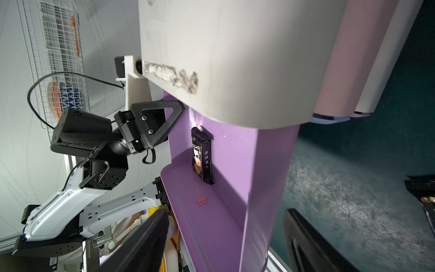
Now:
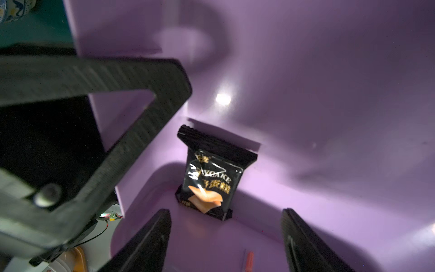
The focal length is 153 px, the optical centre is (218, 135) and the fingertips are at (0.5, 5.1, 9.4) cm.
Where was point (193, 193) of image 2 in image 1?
[194, 160]
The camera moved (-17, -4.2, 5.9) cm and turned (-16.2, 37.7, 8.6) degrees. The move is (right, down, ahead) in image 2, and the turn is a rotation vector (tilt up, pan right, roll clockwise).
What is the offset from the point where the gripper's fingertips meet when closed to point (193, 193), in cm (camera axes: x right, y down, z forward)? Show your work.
Match in image 1: (194, 160)
Lens distortion: small
Without the rotation = (194, 160) rotated by (16.2, -37.7, -8.6) degrees = (60, 131)
Shift in x = 60 - 193 = -133 px
Pixels from centre = 60 - 218 = -158 px
Depth = (focal length · move right - pixels from centre · move ahead) / shift = (153 · (-17) - (-158) · 5.9) / (-133) = (-2601 - (-932.2)) / (-133) = -1668.8 / (-133) = 12.5 cm
Right of the camera ≈ -2.1 cm
Down from the camera ≈ 4.5 cm
From the fingertips = (right, down, depth) - fingertips = (-2.1, 4.5, 12.5) - (0.5, 5.1, 9.4) = (-2.6, -0.6, 3.1) cm
Would closing now pinch that exact spot? no
